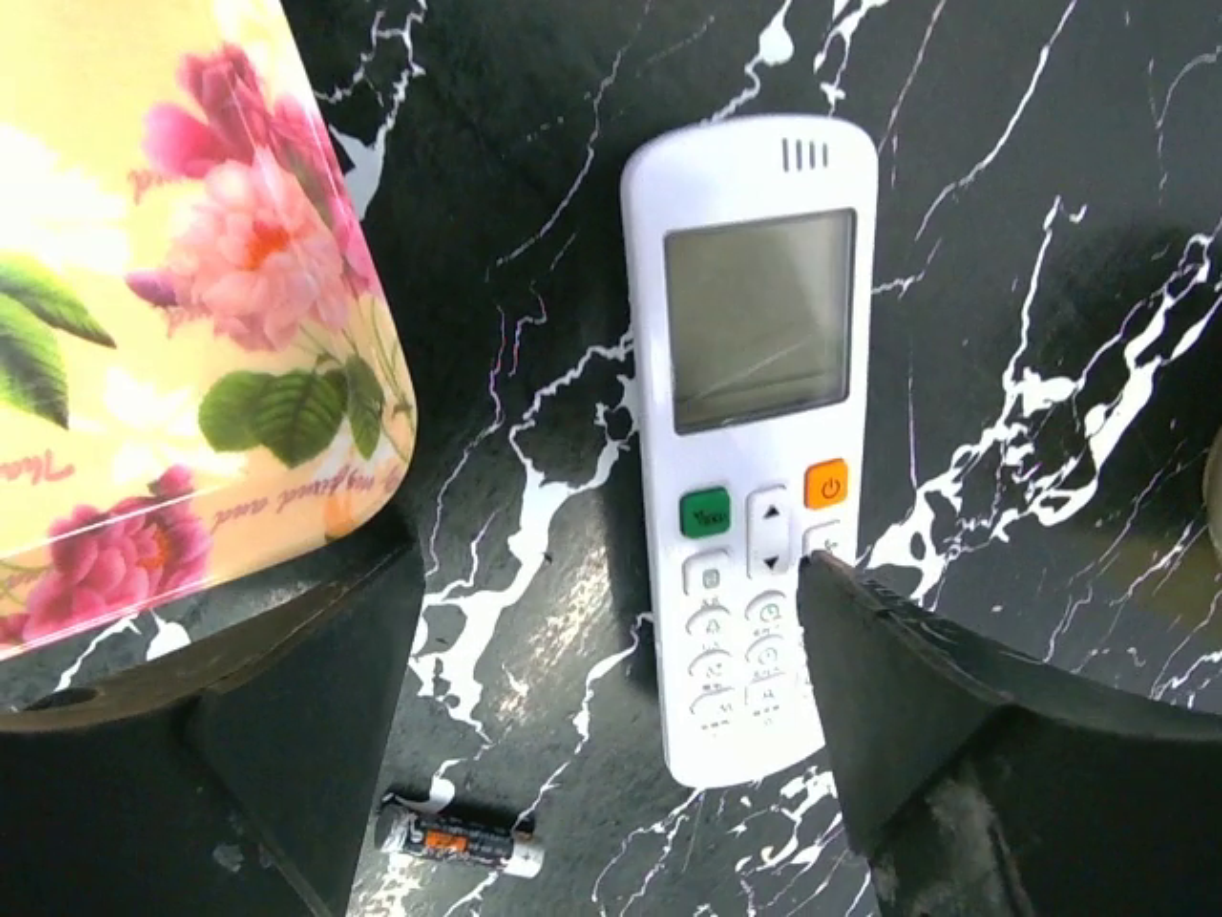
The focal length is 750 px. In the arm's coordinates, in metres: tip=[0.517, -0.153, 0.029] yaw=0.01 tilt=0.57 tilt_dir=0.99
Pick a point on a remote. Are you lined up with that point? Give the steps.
Remote: pixel (749, 211)
Going straight down, the gripper lands at: (582, 529)
Error right in the picture ~ 0.023 m
Error up in the picture ~ 0.067 m
Picture right, in the arm's axes = (cos(yaw), sin(yaw)) = (cos(0.01), sin(0.01)) = (1.000, 0.010)
Picture up, in the arm's axes = (-sin(yaw), cos(yaw)) = (-0.010, 1.000)
Move = error right * picture right + error up * picture up = 0.023 * (1.000, 0.010) + 0.067 * (-0.010, 1.000) = (0.022, 0.067) m
Goal = tip + move = (0.517, -0.153) + (0.022, 0.067) = (0.539, -0.086) m
Length of the move = sqrt(0.022**2 + 0.067**2) = 0.071 m
Lined up (within 0.02 m)? 0.071 >= 0.02, so no
